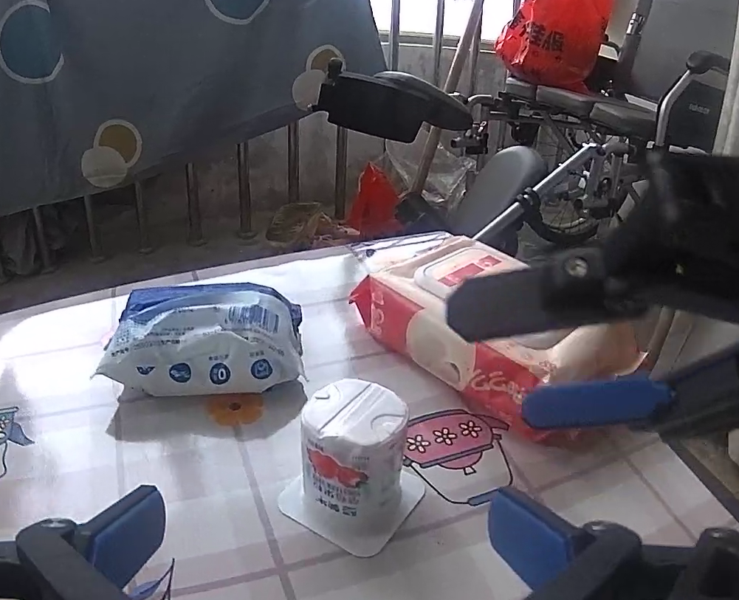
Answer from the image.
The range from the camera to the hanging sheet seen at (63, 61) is 105.8 centimeters.
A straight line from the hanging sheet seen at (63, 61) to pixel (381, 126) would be 75.0 centimeters long.
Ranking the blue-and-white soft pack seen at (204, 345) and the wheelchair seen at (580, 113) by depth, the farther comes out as the wheelchair.
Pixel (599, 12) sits 104.8 centimeters from the camera.
